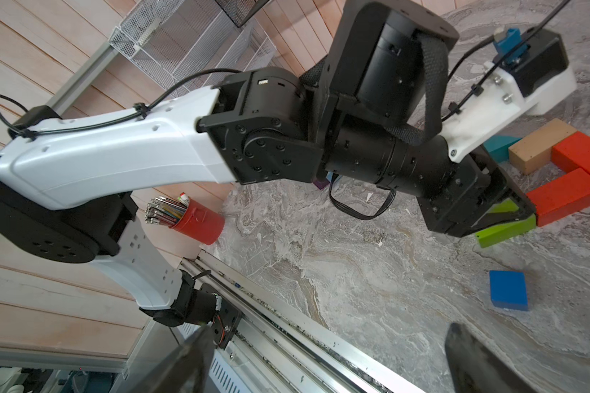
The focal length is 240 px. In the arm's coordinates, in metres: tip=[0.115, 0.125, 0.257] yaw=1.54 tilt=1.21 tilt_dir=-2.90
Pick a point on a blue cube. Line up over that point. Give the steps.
Blue cube: at (507, 282)
Spot straight below the gripper: (470, 379)
Offset right in the image ≈ 0.066 m
Offset up in the image ≈ 0.074 m
Image right, in the arm's axes = (cos(yaw), sin(yaw)) = (cos(1.54), sin(1.54)) = (0.031, 1.000)
Image up, in the arm's axes = (-sin(yaw), cos(yaw)) = (-1.000, 0.031)
Move = offset right × image right + offset up × image up = 0.066 × (0.031, 1.000) + 0.074 × (-1.000, 0.031) = (-0.072, 0.068) m
Target = tip + move = (0.115, 0.125) + (-0.072, 0.068) = (0.043, 0.193) m
Length of the move = √((-0.072)² + 0.068²) = 0.099 m
Lined up before the move (within 0.02 m)? 0.099 ≥ 0.02, so no
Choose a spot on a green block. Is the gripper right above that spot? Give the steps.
Green block: at (502, 232)
Spot straight below the gripper: (470, 379)
Offset right in the image ≈ 0.080 m
Offset up in the image ≈ 0.131 m
Image right, in the arm's axes = (cos(yaw), sin(yaw)) = (cos(1.54), sin(1.54)) = (0.031, 1.000)
Image up, in the arm's axes = (-sin(yaw), cos(yaw)) = (-1.000, 0.031)
Move = offset right × image right + offset up × image up = 0.080 × (0.031, 1.000) + 0.131 × (-1.000, 0.031) = (-0.129, 0.084) m
Target = tip + move = (0.115, 0.125) + (-0.129, 0.084) = (-0.014, 0.209) m
Length of the move = √((-0.129)² + 0.084²) = 0.154 m
Lined up (within 0.02 m)? 0.154 ≥ 0.02, so no
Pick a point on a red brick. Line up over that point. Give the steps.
Red brick: at (572, 192)
Spot straight below the gripper: (470, 379)
Offset right in the image ≈ 0.153 m
Offset up in the image ≈ 0.148 m
Image right, in the arm's axes = (cos(yaw), sin(yaw)) = (cos(1.54), sin(1.54)) = (0.031, 1.000)
Image up, in the arm's axes = (-sin(yaw), cos(yaw)) = (-1.000, 0.031)
Move = offset right × image right + offset up × image up = 0.153 × (0.031, 1.000) + 0.148 × (-1.000, 0.031) = (-0.143, 0.158) m
Target = tip + move = (0.115, 0.125) + (-0.143, 0.158) = (-0.028, 0.283) m
Length of the move = √((-0.143)² + 0.158²) = 0.213 m
Lined up before the move (within 0.02 m)? 0.213 ≥ 0.02, so no
